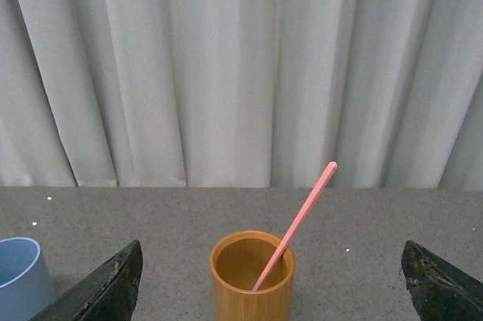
<question>If this image were displayed mirrored, would the blue cup show up on the left or right half?</question>
<answer>right</answer>
<question>Where should a robot be, right or left of the blue cup, to push it away from the side edge of the picture it's nearest?</question>
<answer>left</answer>
